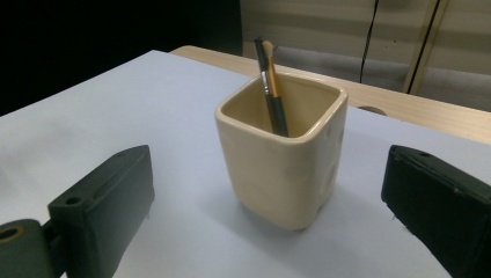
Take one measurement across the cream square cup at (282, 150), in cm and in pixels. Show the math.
Physical size ≈ 9.8 cm
Endpoints: (220, 142), (338, 159)
Size in the image = √((338 − 220)² + (159 − 142)²) = 119 px
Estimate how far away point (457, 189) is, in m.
0.066
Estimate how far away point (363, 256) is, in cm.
20.0
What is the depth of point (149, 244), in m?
0.233
